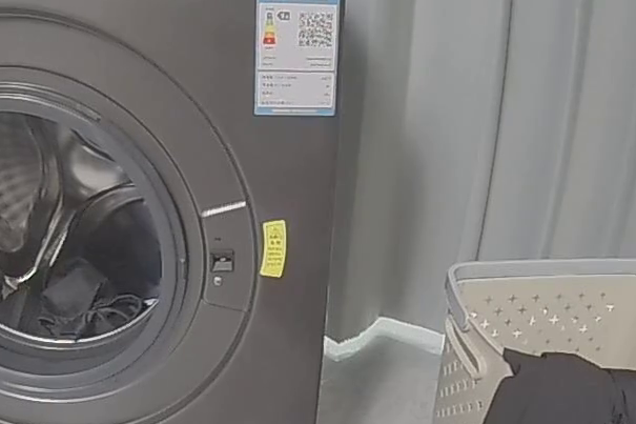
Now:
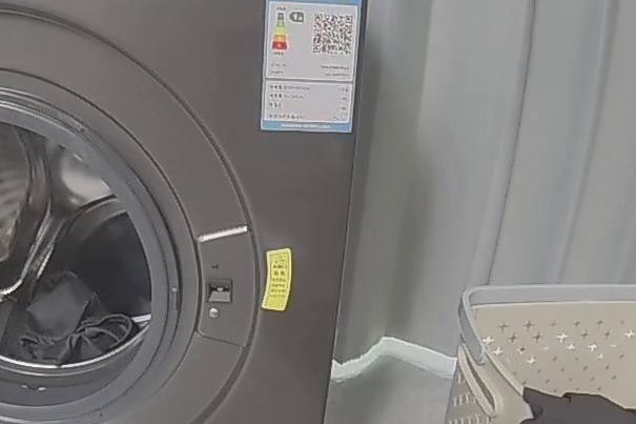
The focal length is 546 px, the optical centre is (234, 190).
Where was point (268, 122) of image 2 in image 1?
[261, 108]
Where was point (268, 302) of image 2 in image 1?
[266, 269]
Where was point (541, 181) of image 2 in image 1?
[525, 166]
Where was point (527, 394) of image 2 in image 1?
[506, 354]
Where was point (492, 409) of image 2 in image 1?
[477, 372]
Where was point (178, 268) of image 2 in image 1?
[184, 240]
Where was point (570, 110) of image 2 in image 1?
[550, 98]
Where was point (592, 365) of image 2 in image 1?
[575, 337]
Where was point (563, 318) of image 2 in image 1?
[545, 291]
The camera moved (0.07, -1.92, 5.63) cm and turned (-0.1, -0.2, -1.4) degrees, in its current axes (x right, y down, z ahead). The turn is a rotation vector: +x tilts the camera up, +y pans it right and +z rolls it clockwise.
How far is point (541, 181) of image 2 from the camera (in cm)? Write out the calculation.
Match in image 1: (525, 166)
Lens distortion: too large to triangulate
Depth by eye ~ 99.6 cm
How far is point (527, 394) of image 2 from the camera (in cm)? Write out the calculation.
Match in image 1: (506, 354)
Lens distortion: too large to triangulate
Depth by eye ~ 48.3 cm
